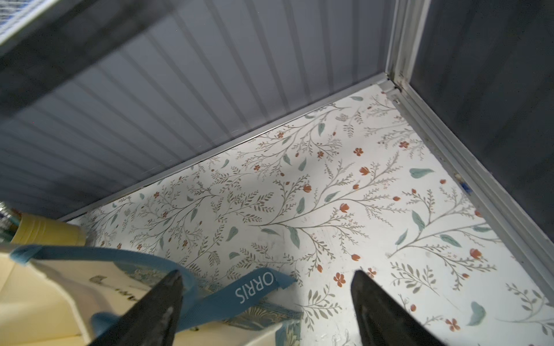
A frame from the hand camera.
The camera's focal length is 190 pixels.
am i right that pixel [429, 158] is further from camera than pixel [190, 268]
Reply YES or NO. NO
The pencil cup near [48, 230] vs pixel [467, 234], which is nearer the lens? pixel [467, 234]
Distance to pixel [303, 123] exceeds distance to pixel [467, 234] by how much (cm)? 18.9 centimeters
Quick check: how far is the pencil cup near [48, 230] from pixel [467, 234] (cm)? 80.0 centimeters
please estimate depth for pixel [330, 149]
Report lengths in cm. 39.5 centimeters
